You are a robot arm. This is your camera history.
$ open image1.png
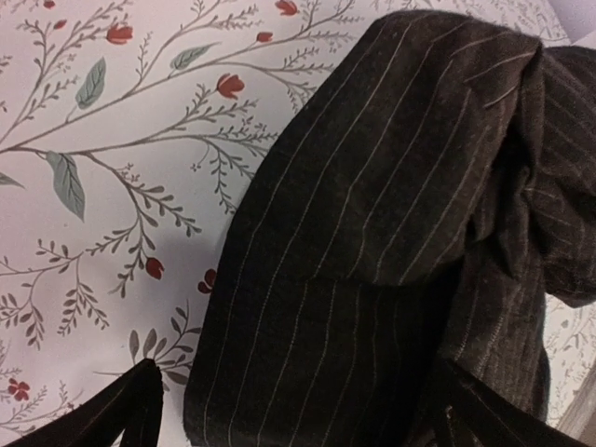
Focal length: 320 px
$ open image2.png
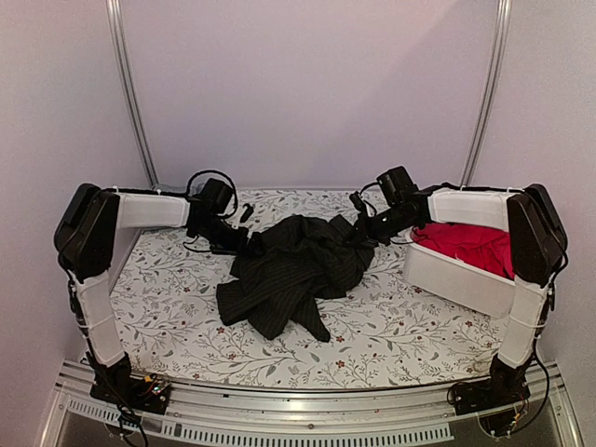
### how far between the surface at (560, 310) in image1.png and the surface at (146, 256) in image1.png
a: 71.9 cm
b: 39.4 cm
b

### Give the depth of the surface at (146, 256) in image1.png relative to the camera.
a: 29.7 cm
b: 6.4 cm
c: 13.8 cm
c

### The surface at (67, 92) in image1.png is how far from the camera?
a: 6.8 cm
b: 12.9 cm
b

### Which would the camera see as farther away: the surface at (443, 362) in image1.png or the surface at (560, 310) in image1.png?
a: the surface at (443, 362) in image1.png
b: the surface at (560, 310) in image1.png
b

